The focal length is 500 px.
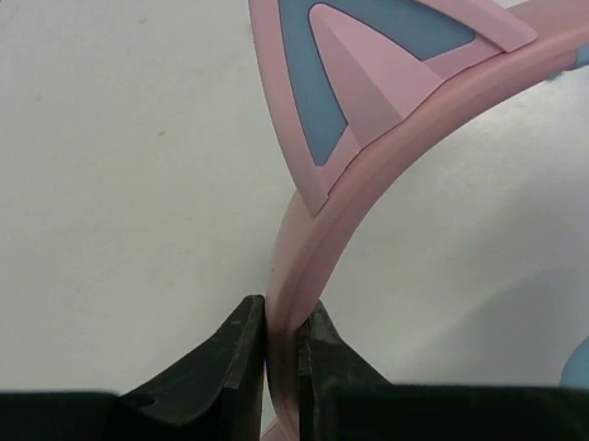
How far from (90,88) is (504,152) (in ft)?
0.983

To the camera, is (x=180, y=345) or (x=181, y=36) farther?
(x=180, y=345)

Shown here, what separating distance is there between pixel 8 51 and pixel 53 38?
4.4 centimetres

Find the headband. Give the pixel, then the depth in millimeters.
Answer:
(329, 214), 105 millimeters

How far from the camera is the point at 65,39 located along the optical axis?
15.04 inches

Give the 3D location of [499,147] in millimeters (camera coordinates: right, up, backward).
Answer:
(130, 46, -315)

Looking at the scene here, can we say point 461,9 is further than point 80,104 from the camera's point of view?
No

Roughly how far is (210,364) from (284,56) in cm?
6.0

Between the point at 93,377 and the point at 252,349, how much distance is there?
1.163 feet

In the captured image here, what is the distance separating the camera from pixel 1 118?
40.3 centimetres

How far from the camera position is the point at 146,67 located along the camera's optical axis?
0.367 m

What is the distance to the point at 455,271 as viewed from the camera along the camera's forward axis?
32.8 cm

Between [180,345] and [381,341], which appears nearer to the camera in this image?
[381,341]

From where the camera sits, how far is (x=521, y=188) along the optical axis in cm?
31.4

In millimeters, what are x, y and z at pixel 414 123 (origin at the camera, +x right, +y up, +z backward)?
(23, 19, -96)

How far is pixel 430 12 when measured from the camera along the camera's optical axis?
0.092 m

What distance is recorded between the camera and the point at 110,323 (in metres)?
0.396

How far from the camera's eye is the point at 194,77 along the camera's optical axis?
359mm

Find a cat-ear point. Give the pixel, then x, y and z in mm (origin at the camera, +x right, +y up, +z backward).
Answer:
(355, 63), at (11, 29, -95)
